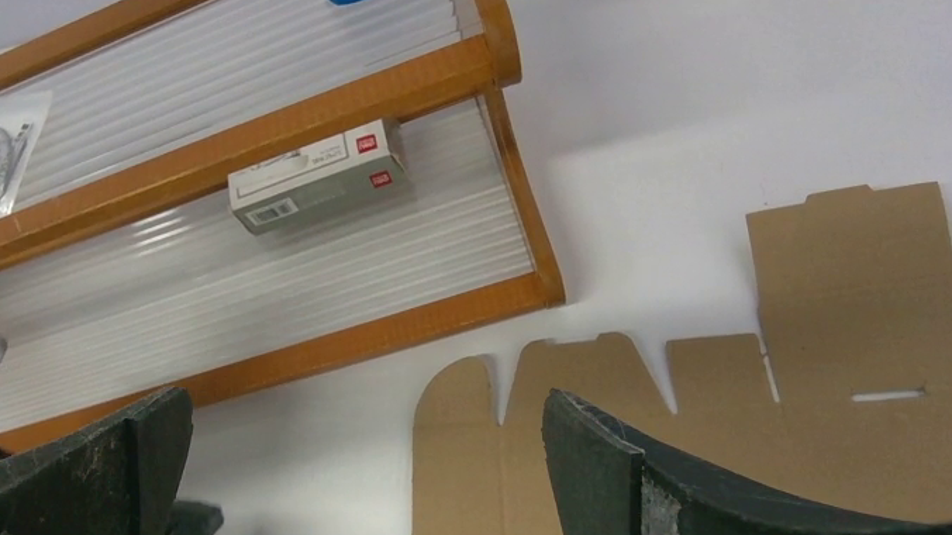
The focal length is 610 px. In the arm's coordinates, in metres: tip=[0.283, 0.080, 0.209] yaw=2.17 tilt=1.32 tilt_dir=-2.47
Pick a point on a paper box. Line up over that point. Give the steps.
Paper box: pixel (852, 347)
Going straight down, the gripper lands at: (487, 519)
Offset right in the picture ≈ 0.190 m
Offset up in the picture ≈ 0.076 m
Picture right, in the arm's axes = (cos(yaw), sin(yaw)) = (cos(2.17), sin(2.17)) = (-0.564, 0.826)
Picture up, in the arm's axes = (-sin(yaw), cos(yaw)) = (-0.826, -0.564)
Move = offset right × picture right + offset up × picture up = 0.190 × (-0.564, 0.826) + 0.076 × (-0.826, -0.564) = (-0.170, 0.114) m
Goal = tip + move = (0.283, 0.080) + (-0.170, 0.114) = (0.113, 0.194) m
Length of the move = √((-0.170)² + 0.114²) = 0.205 m
Lined up already (within 0.02 m)? 0.205 ≥ 0.02, so no
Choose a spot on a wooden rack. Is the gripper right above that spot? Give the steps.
Wooden rack: pixel (344, 347)
Going straight down, the gripper lands at: (487, 519)
Offset right in the picture ≈ -0.080 m
Offset up in the picture ≈ 0.105 m
Picture right, in the arm's axes = (cos(yaw), sin(yaw)) = (cos(2.17), sin(2.17)) = (-0.564, 0.826)
Picture up, in the arm's axes = (-sin(yaw), cos(yaw)) = (-0.826, -0.564)
Move = offset right × picture right + offset up × picture up = -0.080 × (-0.564, 0.826) + 0.105 × (-0.826, -0.564) = (-0.042, -0.125) m
Goal = tip + move = (0.283, 0.080) + (-0.042, -0.125) = (0.241, -0.045) m
Length of the move = √((-0.042)² + (-0.125)²) = 0.132 m
Lined up (within 0.02 m)? 0.132 ≥ 0.02, so no
